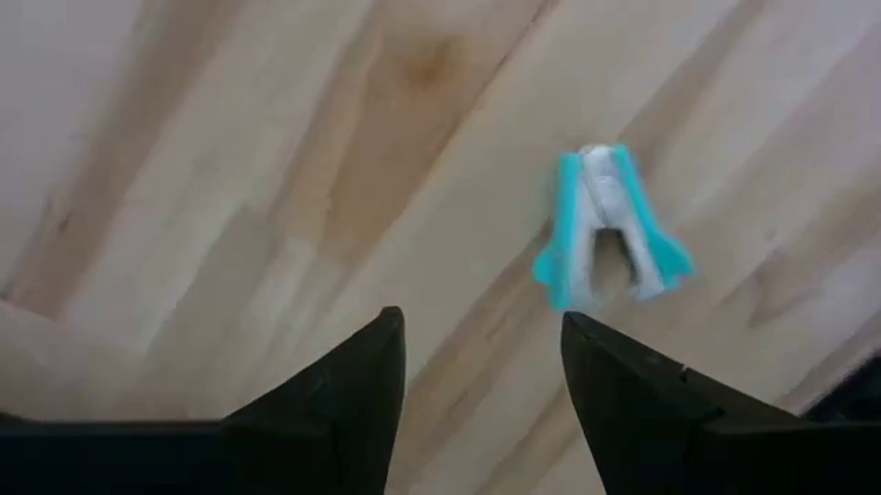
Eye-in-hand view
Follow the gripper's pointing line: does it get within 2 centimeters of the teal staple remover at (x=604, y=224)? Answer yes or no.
no
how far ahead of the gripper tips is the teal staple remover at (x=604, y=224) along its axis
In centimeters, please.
4.5 centimeters
